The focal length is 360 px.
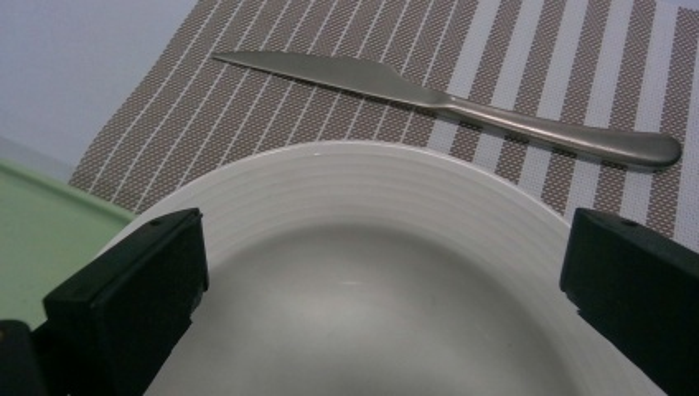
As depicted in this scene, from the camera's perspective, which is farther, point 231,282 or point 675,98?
point 675,98

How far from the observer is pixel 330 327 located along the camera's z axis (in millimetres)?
137

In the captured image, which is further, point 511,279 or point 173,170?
point 173,170

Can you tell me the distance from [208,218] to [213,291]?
26mm

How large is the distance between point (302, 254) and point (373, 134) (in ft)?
0.230

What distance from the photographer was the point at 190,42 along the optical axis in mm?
195

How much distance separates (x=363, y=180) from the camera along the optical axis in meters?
0.133

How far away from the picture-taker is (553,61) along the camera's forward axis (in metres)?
0.184

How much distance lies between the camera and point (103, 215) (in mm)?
161

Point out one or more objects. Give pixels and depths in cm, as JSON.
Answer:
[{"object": "plate", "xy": [363, 248], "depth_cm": 13.7}, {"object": "steel table knife", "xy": [462, 103], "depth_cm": 17.3}, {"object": "placemat", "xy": [272, 99], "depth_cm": 18.1}]

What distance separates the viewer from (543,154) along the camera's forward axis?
0.549 feet

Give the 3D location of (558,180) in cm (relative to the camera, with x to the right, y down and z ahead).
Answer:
(9.5, -0.8, 16.3)

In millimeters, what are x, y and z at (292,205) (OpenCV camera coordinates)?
(-21, 3, 133)

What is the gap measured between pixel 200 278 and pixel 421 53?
0.158 m

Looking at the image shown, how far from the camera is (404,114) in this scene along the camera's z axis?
0.177m

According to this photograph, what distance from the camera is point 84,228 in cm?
16.0

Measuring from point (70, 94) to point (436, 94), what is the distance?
188 mm
